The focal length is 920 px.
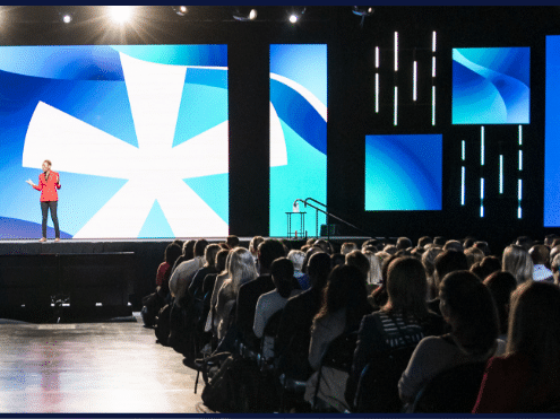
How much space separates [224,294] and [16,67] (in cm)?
866

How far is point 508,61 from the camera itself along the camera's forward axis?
12639 mm

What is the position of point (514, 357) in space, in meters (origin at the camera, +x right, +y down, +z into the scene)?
(0.64, 0.40, 2.50)

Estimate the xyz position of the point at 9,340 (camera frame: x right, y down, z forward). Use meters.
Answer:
(-2.51, 1.22, 8.51)

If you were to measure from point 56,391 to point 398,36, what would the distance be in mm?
8174

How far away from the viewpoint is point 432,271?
5390 mm

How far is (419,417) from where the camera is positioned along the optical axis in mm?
2904

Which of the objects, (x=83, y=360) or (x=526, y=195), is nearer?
(x=83, y=360)

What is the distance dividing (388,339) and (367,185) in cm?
975

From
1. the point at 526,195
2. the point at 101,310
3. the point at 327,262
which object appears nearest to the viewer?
the point at 327,262

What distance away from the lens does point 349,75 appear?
1303 centimetres

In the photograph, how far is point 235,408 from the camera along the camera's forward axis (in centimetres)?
504

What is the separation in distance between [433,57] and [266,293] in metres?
8.23

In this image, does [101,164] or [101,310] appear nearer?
[101,310]

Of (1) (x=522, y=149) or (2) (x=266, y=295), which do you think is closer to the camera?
(2) (x=266, y=295)

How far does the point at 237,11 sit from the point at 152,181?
2.83 metres

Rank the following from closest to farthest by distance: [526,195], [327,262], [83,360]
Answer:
[327,262] < [83,360] < [526,195]

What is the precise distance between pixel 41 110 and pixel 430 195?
5813mm

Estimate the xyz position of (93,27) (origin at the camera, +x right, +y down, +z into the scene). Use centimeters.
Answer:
(-266, -260, 1309)

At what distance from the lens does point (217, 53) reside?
43.9ft

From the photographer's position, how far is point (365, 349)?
3346 mm

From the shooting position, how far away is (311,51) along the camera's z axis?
43.8ft

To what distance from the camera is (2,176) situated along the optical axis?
13586 millimetres
